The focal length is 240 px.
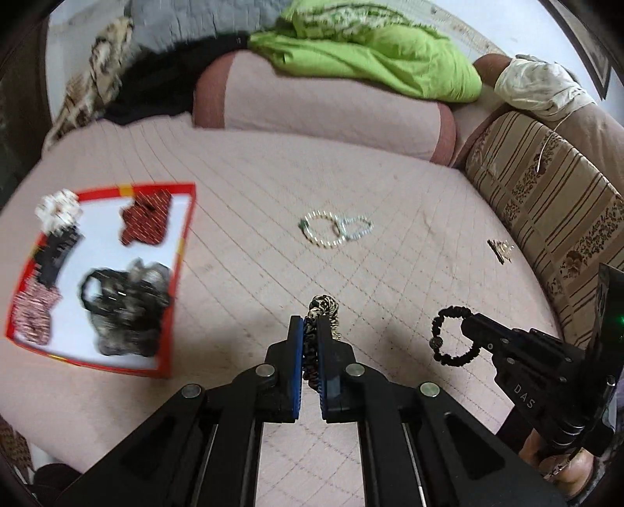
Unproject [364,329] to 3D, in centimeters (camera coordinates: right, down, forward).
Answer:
(6.0, 7.6, 25.1)

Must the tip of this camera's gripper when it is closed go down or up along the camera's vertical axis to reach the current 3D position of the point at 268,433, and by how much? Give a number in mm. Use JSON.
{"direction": "down", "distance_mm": 113}

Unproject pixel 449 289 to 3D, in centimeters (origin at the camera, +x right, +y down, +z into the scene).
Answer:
(20.9, 4.3, 31.6)

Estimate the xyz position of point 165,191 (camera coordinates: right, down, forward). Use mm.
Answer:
(-203, -98, 284)

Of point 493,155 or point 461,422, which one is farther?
point 493,155

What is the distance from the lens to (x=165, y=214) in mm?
253

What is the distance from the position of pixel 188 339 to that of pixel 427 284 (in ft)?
1.02

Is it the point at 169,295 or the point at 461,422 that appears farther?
the point at 169,295

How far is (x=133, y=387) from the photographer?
0.501 feet

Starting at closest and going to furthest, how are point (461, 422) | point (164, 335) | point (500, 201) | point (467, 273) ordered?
point (461, 422)
point (164, 335)
point (467, 273)
point (500, 201)

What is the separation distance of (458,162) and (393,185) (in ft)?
1.43

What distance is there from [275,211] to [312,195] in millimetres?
77

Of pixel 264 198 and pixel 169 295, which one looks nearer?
pixel 169 295

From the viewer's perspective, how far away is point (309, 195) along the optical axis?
0.38 metres

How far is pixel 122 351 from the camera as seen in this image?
0.15 m

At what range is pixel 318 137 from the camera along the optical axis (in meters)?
0.58

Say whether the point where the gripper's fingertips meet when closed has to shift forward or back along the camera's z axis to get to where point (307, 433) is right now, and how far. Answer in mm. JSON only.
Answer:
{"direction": "forward", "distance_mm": 40}

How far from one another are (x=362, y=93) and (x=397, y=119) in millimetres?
125

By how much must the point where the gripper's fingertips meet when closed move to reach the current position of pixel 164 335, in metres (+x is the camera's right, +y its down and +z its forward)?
(-0.124, 0.029, 0.039)

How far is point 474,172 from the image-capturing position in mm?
612

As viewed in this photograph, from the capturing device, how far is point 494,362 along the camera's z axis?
120mm

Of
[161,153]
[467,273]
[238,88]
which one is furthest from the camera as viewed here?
[238,88]

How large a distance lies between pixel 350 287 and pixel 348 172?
0.27 metres

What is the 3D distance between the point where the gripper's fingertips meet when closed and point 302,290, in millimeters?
138

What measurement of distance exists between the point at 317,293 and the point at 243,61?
2.014ft

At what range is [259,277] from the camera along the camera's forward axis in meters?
0.27

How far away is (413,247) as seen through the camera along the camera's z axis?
35.7 cm
